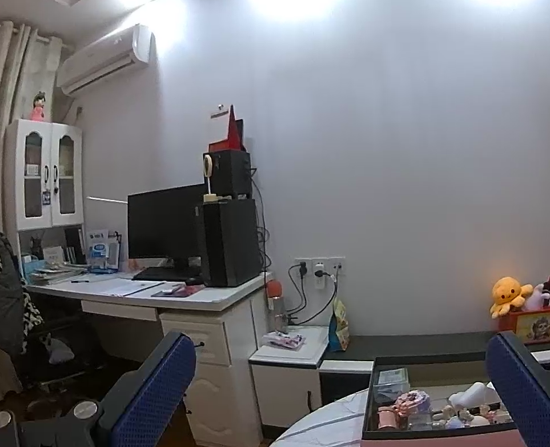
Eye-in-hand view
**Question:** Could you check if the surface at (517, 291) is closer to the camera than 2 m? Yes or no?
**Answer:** Yes.

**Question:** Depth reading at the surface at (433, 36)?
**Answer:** The depth is 1.39 m.

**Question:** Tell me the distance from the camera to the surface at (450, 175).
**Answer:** Depth: 1.40 m.

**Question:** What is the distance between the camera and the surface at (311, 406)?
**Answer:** The camera is 1.30 m from the surface at (311, 406).

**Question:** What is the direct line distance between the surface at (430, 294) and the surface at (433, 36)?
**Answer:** It's about 1.23 m.

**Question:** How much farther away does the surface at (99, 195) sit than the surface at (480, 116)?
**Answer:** By about 0.85 m.

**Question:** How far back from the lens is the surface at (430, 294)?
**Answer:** Approximately 1.46 m.

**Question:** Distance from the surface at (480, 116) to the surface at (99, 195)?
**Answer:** roughly 2.30 m

